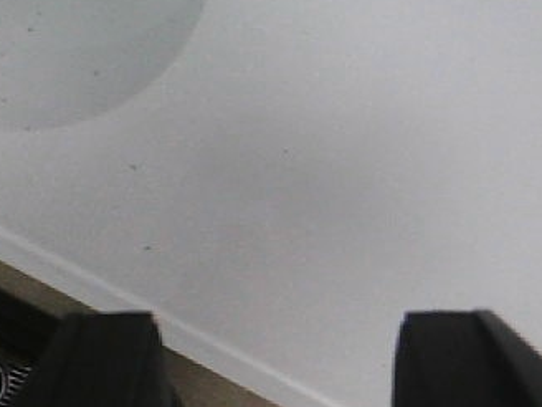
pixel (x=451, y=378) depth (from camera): 0.097 meters
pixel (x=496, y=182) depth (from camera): 0.293 meters
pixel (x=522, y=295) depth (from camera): 0.290 meters
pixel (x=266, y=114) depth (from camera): 0.292 meters
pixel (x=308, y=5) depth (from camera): 0.297 meters
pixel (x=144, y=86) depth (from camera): 0.291 meters
